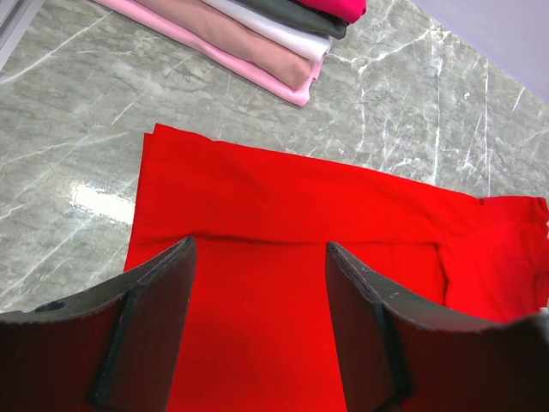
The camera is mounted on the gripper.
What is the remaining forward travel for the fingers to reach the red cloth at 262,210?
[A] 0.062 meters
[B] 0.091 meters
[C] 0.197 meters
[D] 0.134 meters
[D]
